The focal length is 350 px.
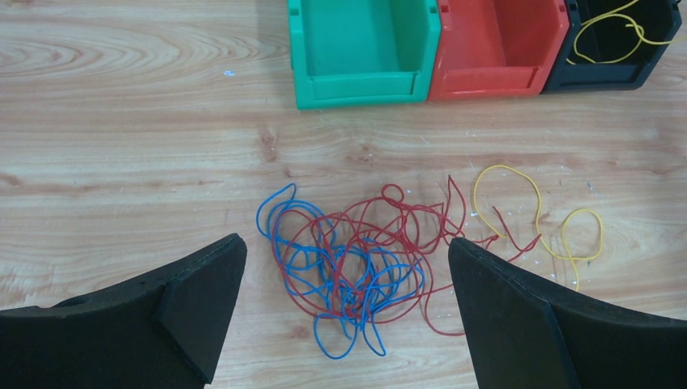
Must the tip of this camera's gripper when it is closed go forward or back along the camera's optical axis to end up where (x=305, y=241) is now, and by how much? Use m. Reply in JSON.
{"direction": "forward", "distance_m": 0.165}

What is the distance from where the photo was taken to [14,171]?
287 mm

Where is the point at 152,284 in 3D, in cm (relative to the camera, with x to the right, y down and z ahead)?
(-5.0, 2.2, 8.8)

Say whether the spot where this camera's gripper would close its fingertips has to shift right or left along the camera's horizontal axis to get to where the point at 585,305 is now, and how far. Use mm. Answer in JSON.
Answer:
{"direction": "right", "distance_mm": 54}

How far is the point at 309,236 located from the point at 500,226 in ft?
0.618

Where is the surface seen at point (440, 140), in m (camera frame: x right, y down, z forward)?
(0.091, -0.058, 0.352)

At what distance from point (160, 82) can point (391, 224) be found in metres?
0.251

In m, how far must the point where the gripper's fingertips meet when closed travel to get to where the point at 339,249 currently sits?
0.171

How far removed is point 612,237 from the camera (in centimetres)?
36.4

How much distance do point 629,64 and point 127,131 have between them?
490 millimetres

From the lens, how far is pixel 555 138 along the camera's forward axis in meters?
0.373

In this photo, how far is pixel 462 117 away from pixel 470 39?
90 millimetres

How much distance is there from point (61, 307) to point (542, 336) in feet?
0.339

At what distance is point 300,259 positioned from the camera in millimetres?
311

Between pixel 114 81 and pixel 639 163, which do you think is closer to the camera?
pixel 114 81

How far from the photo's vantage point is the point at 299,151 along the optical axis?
328 mm

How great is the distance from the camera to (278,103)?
0.332 m

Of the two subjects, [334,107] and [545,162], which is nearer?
[334,107]

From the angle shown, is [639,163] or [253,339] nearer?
[253,339]

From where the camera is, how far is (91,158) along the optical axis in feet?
0.979

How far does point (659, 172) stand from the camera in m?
0.387

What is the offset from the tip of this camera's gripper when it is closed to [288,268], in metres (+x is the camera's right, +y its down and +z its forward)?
(-0.054, 0.043, 0.158)

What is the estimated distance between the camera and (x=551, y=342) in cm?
7.4

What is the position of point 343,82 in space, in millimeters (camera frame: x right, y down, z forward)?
(-5, -99, 299)

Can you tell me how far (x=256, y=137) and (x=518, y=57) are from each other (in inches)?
10.86
